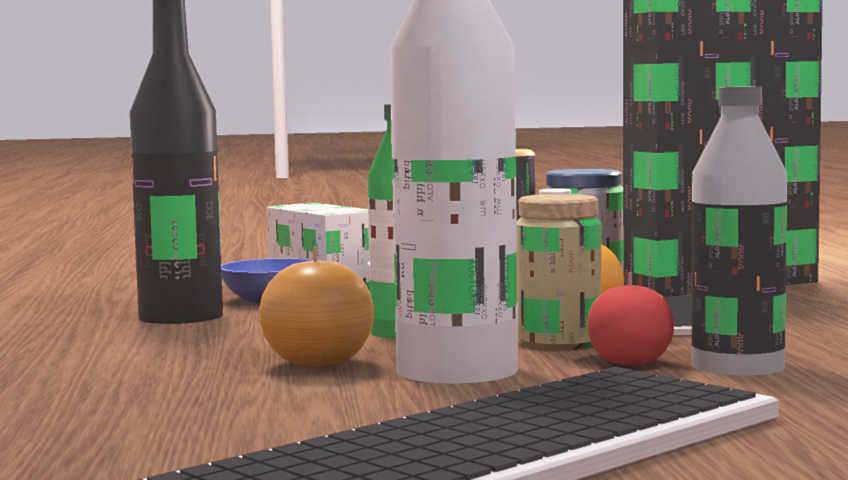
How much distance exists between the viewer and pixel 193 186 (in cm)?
120.6

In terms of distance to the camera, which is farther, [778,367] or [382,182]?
[382,182]

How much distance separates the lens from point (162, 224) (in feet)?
3.95

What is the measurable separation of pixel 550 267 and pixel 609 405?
252 mm

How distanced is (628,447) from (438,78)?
1.011 ft

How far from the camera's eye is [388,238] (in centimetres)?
111.6

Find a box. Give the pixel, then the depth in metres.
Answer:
(321, 232), 1.373 metres

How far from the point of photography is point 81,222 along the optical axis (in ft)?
6.99

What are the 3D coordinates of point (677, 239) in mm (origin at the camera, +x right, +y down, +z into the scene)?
(241, 0, 1309)

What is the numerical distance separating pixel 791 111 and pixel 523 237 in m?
0.42

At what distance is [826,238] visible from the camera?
174.8cm

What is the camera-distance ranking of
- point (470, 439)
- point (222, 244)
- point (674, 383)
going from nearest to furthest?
1. point (470, 439)
2. point (674, 383)
3. point (222, 244)

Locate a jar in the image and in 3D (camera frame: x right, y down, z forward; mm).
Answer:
(557, 269), at (102, 23, 1051)

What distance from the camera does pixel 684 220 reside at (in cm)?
131.0

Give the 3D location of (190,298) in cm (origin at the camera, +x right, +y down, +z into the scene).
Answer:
(-20.6, 5.2, 121.4)

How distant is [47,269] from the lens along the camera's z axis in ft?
5.22

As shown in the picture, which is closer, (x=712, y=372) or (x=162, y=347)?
(x=712, y=372)

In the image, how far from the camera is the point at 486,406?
0.82 metres

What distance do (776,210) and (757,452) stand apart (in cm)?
24.2
